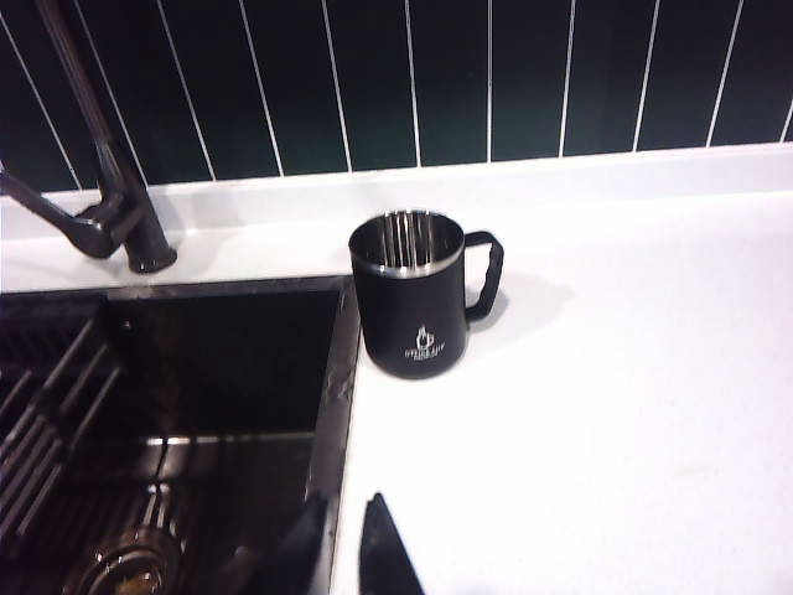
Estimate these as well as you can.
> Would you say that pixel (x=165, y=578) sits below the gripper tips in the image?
Yes.
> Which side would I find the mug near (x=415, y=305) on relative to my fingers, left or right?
Easy: right.
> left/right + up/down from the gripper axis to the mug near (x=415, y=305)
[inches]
The gripper should go 0.5 inches right and 5.1 inches down.
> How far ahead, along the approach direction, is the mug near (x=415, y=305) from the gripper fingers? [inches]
About 10.6 inches, forward only.
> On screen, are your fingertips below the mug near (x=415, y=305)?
Yes.
